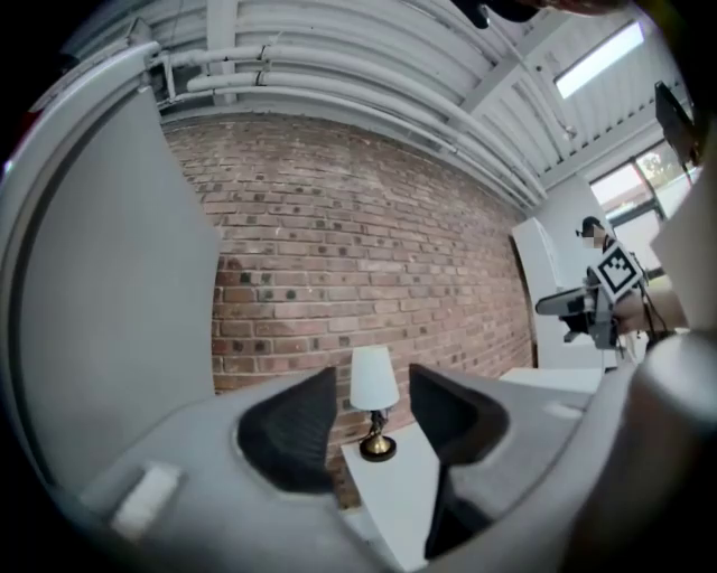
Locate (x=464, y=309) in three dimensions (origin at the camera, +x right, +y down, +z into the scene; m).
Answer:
(0.543, 0.150, 0.855)

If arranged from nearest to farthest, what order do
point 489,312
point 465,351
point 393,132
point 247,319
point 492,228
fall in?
1. point 247,319
2. point 465,351
3. point 489,312
4. point 393,132
5. point 492,228

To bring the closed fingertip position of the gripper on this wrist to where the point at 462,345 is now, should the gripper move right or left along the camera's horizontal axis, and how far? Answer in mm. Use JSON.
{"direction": "right", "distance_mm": 494}

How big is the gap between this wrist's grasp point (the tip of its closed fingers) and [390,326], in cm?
58.2

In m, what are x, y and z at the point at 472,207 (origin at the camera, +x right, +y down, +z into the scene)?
(0.867, -0.614, 1.189)

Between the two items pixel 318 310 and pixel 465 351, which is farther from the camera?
pixel 465 351

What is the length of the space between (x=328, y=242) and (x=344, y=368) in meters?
0.488

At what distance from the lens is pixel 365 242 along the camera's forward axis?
2.385 ft

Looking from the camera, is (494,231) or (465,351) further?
(494,231)

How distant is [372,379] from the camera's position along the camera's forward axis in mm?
453

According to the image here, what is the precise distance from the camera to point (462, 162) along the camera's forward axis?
132.3cm

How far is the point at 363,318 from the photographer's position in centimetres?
63.9

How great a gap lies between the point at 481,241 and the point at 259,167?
145.5 centimetres

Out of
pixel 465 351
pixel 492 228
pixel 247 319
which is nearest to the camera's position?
pixel 247 319

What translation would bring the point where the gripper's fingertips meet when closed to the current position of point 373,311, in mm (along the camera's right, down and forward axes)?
(22, 62, 551)

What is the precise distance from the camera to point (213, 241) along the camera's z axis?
1.299 ft

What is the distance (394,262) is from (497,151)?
61.97 inches

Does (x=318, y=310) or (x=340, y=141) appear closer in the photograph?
(x=318, y=310)

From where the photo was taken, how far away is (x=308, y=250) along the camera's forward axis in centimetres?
62.7

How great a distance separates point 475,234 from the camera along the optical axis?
3.582ft

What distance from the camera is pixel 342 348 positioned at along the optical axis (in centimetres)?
58.1

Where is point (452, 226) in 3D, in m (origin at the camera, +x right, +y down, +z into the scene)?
(0.554, -0.361, 0.997)

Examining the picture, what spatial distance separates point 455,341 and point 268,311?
850 millimetres

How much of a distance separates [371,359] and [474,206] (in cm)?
144.6

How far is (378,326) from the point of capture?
2.140 ft

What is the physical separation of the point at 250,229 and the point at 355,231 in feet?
1.412

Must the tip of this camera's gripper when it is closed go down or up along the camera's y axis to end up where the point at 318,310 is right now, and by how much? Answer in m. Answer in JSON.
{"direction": "down", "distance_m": 0.047}
